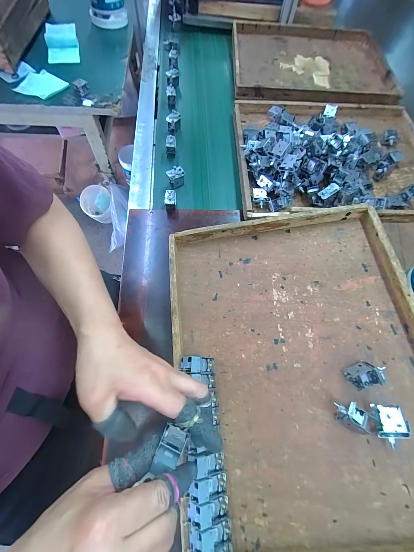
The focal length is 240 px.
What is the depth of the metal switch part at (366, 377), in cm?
36.0
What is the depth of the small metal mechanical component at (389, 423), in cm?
33.6
